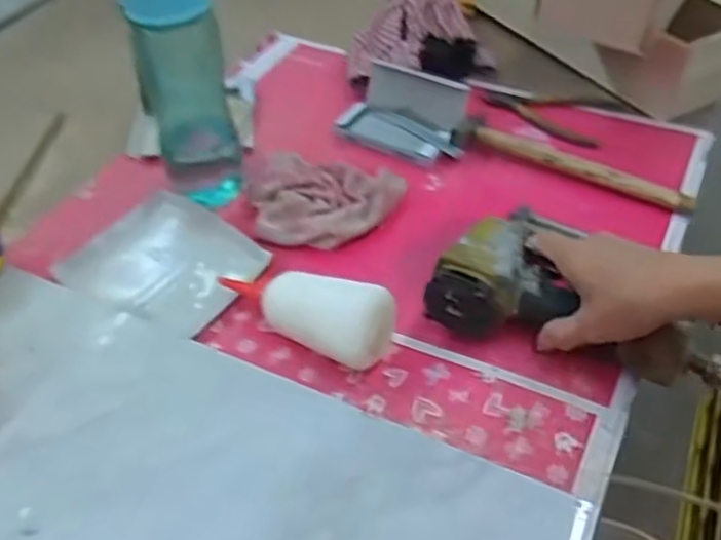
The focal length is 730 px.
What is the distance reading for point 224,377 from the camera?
55.5 centimetres

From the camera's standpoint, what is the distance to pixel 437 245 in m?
0.684

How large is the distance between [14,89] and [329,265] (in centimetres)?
51.1

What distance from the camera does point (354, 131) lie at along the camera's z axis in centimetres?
79.9

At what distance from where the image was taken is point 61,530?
1.521ft

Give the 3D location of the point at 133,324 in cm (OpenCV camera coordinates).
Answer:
(-18.6, 4.5, 59.5)

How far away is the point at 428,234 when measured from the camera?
0.690 m

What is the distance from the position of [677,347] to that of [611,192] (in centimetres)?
23.3

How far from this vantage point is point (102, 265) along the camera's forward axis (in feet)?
2.160

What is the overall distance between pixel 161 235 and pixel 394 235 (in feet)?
0.727

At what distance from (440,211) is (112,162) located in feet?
1.176

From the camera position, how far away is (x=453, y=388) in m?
0.554

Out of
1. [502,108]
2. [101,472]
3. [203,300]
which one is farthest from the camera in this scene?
[502,108]

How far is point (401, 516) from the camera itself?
470 millimetres

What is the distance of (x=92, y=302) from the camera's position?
62.3 cm

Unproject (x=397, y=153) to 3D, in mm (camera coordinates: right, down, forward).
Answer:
(40, -125, 778)

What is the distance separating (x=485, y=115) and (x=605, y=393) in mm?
393

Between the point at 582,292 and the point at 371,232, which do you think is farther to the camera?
the point at 371,232

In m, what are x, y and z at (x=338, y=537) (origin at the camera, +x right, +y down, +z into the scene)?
(-0.014, 0.170, 0.460)

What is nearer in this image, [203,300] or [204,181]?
[203,300]

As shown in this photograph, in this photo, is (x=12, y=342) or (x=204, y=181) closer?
(x=12, y=342)

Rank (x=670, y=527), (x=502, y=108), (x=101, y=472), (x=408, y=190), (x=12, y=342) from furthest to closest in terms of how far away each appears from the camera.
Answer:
1. (x=670, y=527)
2. (x=502, y=108)
3. (x=408, y=190)
4. (x=12, y=342)
5. (x=101, y=472)

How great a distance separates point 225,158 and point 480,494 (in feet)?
1.415
